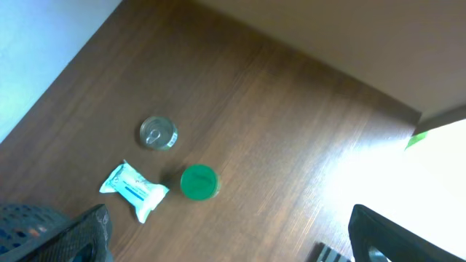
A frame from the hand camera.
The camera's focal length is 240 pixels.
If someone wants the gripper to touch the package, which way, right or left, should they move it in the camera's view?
Left
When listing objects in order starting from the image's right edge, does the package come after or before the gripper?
After
